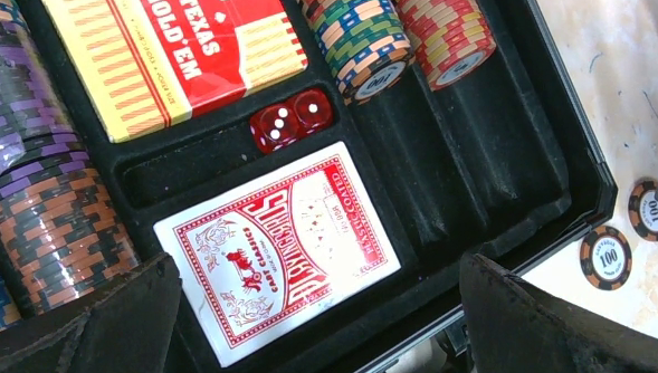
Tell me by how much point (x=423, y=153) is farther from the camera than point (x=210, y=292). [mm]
55 mm
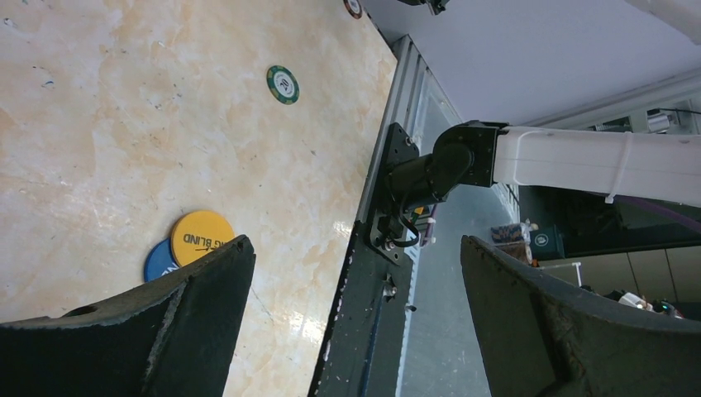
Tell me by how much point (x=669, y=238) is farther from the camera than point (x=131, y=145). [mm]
3186 mm
